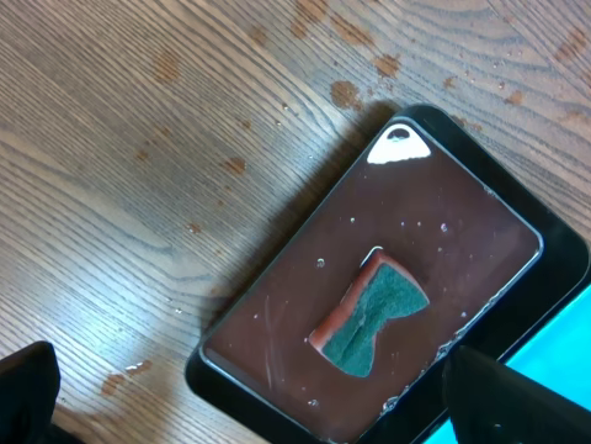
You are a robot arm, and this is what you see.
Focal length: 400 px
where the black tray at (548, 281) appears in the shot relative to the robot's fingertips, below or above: above
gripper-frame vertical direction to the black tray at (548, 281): down
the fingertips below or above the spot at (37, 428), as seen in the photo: above
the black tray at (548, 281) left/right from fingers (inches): 9.0 right
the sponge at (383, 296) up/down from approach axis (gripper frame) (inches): 4.5 down
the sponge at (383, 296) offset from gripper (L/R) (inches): 4.0 right
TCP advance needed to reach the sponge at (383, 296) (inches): 7.1
